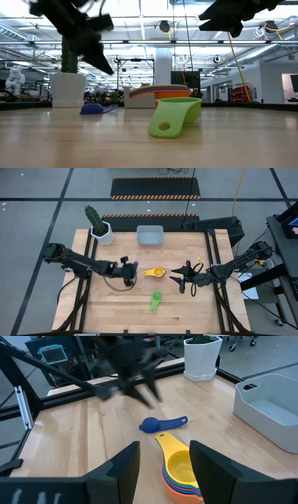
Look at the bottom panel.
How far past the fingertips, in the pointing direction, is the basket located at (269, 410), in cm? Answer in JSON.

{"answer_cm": 30}

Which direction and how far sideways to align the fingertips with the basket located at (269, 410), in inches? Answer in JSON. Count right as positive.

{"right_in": 13}

